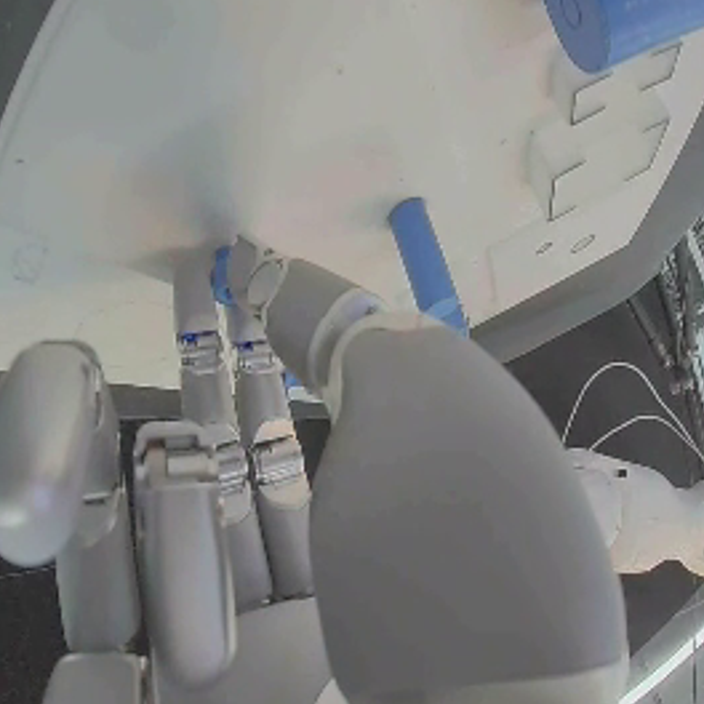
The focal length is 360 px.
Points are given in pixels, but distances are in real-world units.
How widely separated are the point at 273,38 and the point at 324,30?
0.54 inches

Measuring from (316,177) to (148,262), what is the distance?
74 millimetres

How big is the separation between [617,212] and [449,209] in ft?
0.586

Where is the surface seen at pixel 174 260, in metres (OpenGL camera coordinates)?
(-0.073, 0.032, -0.138)

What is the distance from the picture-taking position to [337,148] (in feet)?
0.397

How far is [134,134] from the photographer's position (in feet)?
0.284

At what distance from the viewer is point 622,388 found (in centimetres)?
67.7

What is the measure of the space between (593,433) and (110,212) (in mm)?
867

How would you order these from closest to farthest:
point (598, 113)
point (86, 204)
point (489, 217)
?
point (86, 204)
point (598, 113)
point (489, 217)

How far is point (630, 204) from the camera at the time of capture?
0.236 meters

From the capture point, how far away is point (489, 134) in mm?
139

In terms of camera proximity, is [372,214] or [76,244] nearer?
[76,244]

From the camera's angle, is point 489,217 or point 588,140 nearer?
point 588,140

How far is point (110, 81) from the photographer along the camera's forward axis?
0.071 m

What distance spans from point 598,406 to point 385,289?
2.328ft

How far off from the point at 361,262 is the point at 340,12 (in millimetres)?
119

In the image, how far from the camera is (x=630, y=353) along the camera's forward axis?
677 millimetres

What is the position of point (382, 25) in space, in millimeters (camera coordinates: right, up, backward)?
(9, 74, -87)

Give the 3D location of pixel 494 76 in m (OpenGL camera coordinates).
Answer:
(0.052, 0.080, -0.112)

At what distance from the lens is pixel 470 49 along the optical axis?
0.101m

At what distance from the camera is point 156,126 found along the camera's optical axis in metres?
0.088

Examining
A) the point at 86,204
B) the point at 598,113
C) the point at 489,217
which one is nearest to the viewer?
the point at 86,204

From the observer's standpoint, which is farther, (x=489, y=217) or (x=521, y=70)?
(x=489, y=217)
